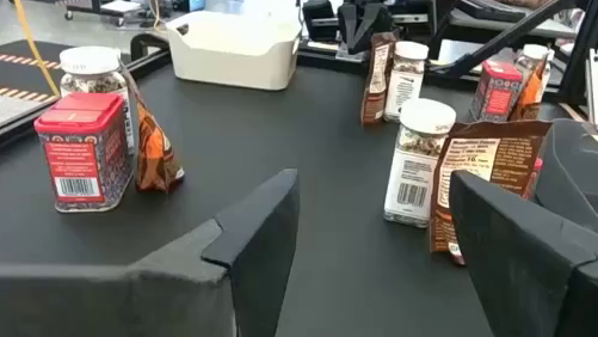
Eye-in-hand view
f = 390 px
Prompt: Which edge of the photo, left or right, is the white lid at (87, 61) farther from?
Response: Right.

Prompt: With equal real widths, which would appear narrower in the image: the white lid or the brown packet at (384, 38)?
Response: The brown packet.

Prompt: Suppose the image is cut down the middle and the two halves trade places. Would the white lid then sit in the left-hand half?
Response: No.

Prompt: If a depth cutoff kept only the closer of the brown packet at (384, 38) and the white lid, would the brown packet at (384, 38) be kept?
Response: No.

Prompt: Would the seasoning jar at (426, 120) mostly fit inside a crop of the image's right half?
Response: Yes.

Prompt: To look directly at the seasoning jar, should a person sharing the camera's viewpoint turn left or right?
Response: Right.

